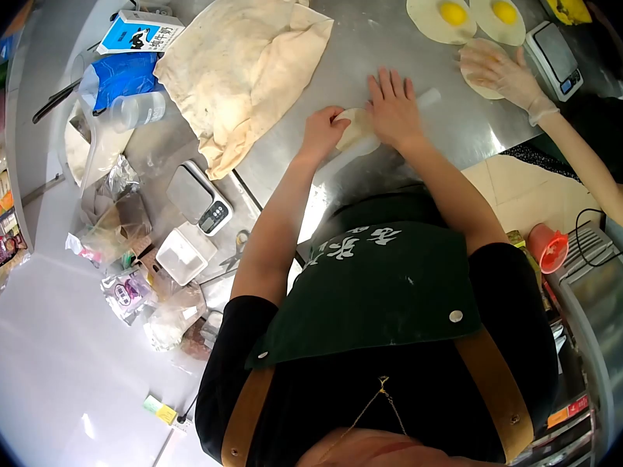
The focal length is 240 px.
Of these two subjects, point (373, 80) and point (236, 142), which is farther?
point (236, 142)

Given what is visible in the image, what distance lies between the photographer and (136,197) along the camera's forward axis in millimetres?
671

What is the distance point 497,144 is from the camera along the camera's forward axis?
1.237ft

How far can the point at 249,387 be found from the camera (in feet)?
0.630

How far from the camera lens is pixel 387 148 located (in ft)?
1.510

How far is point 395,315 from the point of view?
183 millimetres

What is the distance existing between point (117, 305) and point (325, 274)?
0.835 meters

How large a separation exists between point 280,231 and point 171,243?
0.593 m

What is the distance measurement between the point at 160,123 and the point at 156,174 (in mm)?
178

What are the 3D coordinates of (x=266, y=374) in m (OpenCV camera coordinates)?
(-0.043, 0.135, 0.198)

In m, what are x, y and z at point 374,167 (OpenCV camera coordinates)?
(0.133, -0.140, 0.484)

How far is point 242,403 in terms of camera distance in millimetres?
181

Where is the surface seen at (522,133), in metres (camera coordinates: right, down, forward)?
(0.471, -0.224, 0.341)

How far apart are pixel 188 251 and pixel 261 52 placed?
2.198 ft

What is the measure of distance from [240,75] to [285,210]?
1.052 feet

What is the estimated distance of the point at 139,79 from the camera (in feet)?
1.277

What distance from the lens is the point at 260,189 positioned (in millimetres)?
573

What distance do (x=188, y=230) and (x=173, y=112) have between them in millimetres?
338

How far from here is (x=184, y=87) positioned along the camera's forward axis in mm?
453
